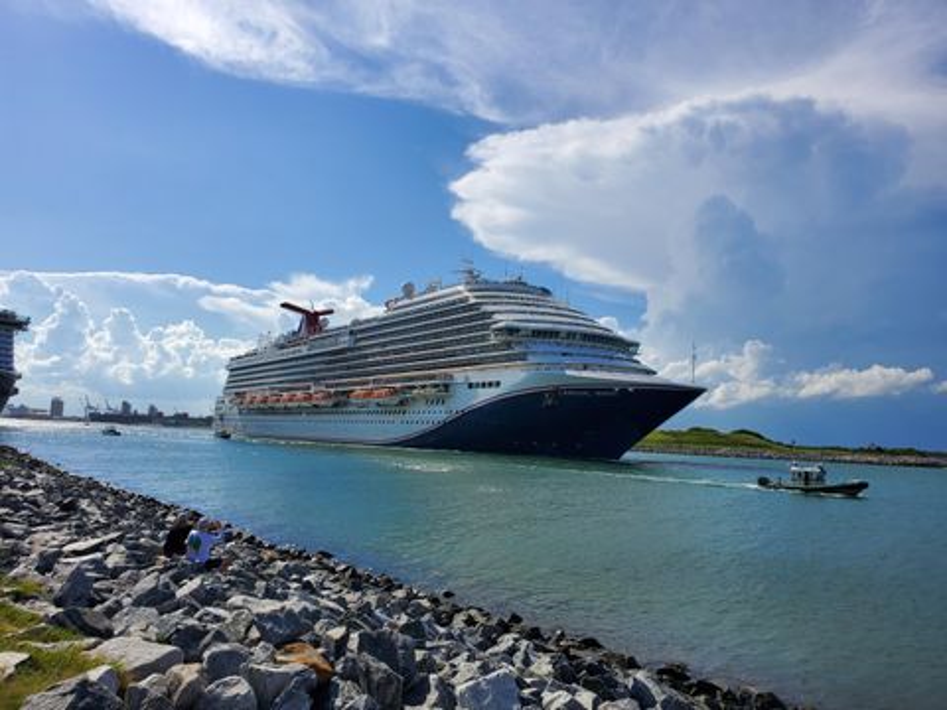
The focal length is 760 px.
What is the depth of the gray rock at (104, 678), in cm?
570.3
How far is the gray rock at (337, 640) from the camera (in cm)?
791.6
